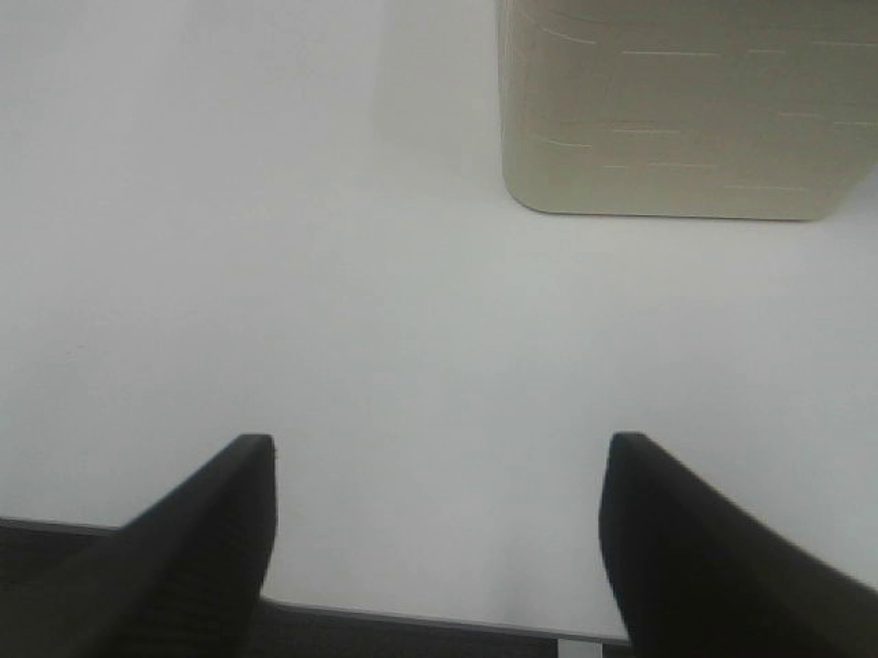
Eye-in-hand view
the beige bin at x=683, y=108 side relative to gripper (left/right)	right
remaining stroke from the fingertips to the beige bin (cm)	24.3
gripper line to the beige bin, vertical (wrist cam) (cm; use signs: + is up)	4.2
